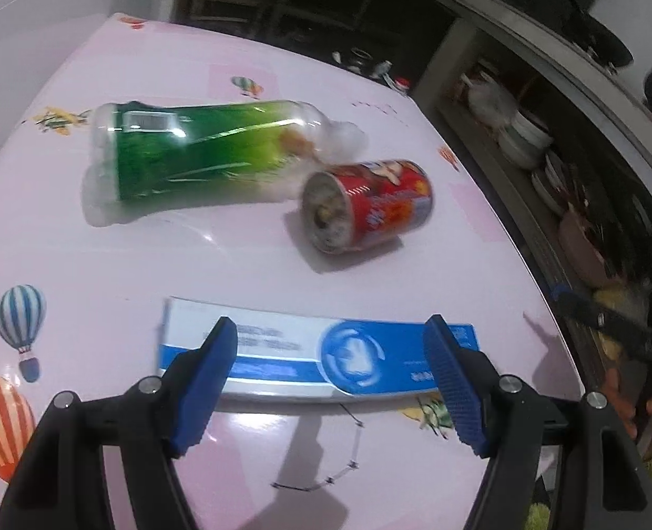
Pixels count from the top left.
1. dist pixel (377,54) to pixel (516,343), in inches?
58.2in
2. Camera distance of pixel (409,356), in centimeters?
Pixel (409,356) sits about 18.1cm away.
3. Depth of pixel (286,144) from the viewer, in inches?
Around 8.7in.
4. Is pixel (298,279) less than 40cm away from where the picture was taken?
yes
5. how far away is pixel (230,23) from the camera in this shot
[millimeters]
Around 1153mm.
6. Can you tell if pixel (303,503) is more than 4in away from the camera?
yes
